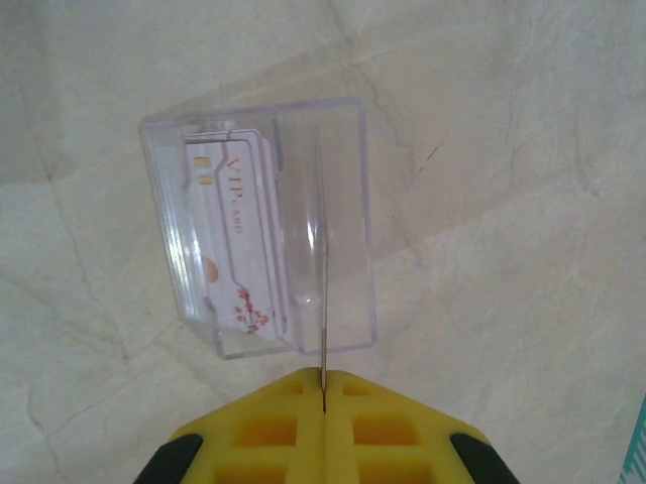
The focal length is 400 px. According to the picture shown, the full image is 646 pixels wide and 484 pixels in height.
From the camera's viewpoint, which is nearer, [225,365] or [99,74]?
[99,74]

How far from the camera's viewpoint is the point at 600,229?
0.28m

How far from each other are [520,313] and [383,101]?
0.598 ft

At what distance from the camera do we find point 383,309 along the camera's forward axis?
246 millimetres

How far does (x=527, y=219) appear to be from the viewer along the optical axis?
0.858ft

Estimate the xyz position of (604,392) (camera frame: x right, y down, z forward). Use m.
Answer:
(0.246, 0.129, 0.338)

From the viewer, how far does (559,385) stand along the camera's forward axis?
31.8 centimetres

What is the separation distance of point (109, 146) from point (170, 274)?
0.07m

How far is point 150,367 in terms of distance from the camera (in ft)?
0.69

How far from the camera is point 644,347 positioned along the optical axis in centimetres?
33.7

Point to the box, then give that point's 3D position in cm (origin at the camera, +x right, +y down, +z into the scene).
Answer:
[303,161], at (-0.8, -4.2, 20.6)

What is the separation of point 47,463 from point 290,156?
20.6 centimetres

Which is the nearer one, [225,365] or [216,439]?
[216,439]

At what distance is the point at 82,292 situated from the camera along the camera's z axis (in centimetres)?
19.1

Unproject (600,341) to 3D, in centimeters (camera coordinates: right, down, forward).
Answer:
(22.9, 7.9, 31.8)

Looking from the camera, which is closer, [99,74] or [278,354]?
[99,74]

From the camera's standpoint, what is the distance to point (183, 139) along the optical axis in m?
0.19

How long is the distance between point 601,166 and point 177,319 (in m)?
0.29
